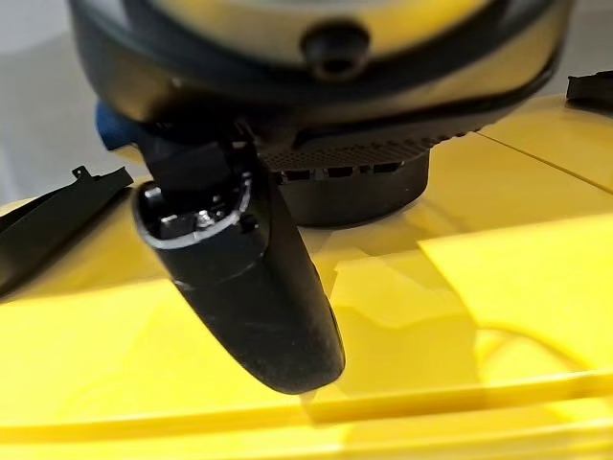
I want the depth gap: how far behind point 239,56 is point 492,389?
62 mm.

What distance is there between point 492,389 and point 284,298?
96 mm.

Give me the range from the camera to point 284,298.
62 mm.

